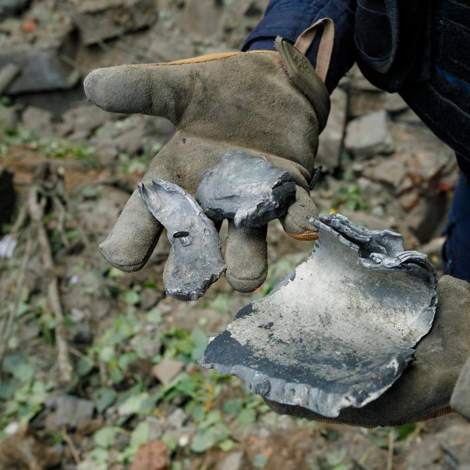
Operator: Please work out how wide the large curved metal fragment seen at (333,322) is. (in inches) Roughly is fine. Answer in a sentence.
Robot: The real width of the large curved metal fragment seen at (333,322) is roughly 4 inches.
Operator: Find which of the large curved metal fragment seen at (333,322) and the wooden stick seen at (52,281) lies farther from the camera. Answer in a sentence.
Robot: Seen from the camera, of the large curved metal fragment seen at (333,322) and the wooden stick seen at (52,281) the further one is the wooden stick.
